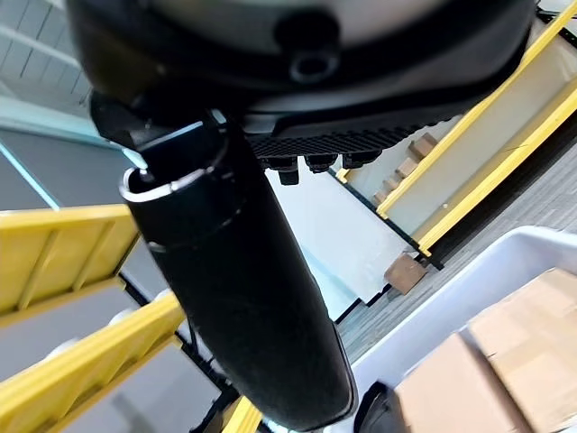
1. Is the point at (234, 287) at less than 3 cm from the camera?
no
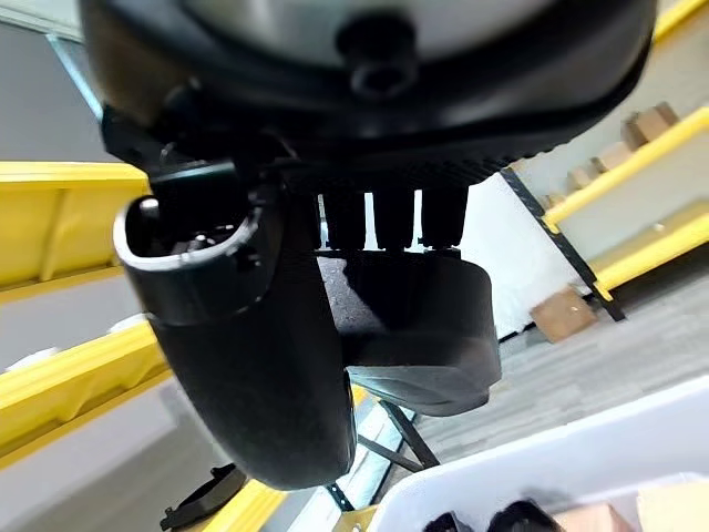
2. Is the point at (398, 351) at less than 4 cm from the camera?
no
